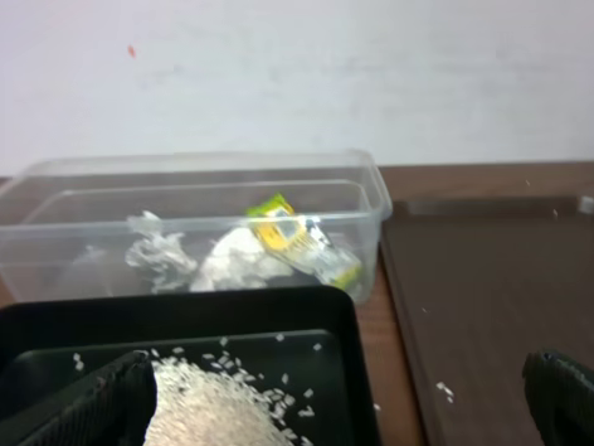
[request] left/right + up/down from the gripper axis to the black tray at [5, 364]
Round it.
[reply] left by 0.25 meters and down by 0.15 meters
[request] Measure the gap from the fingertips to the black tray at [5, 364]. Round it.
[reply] roughly 0.33 meters
